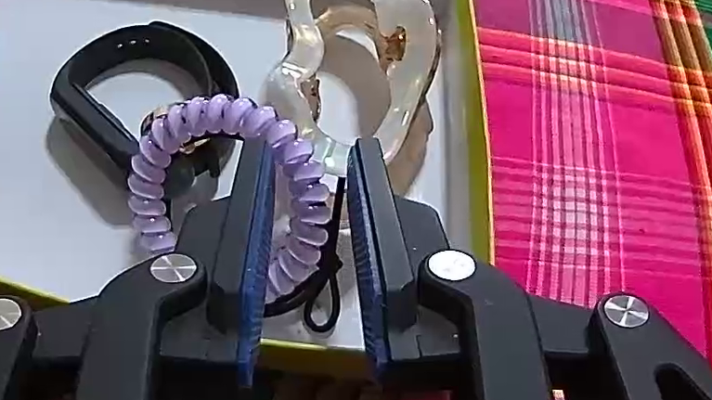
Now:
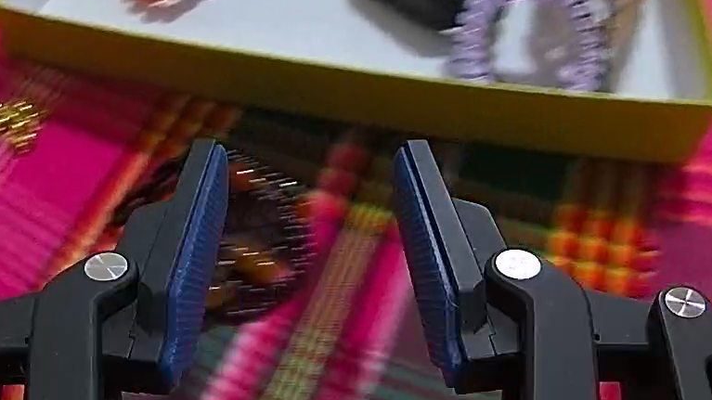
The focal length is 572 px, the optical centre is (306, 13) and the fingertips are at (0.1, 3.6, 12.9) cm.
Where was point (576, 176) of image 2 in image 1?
[282, 398]
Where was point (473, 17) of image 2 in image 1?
[146, 183]
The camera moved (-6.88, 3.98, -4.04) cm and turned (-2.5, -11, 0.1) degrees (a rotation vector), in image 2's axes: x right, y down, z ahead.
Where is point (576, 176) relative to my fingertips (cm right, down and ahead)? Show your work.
In image 1: (282, 398)
Lens distortion: too large to triangulate
Depth by eye ≈ 16.4 cm
Right of the camera ≈ 8.7 cm
Down from the camera ≈ 5.2 cm
Offset = (right, down, depth) - fingertips = (8.7, 5.2, 16.4) - (0.1, 3.6, 12.9) = (8.6, 1.6, 3.5) cm
Between the fingers? no
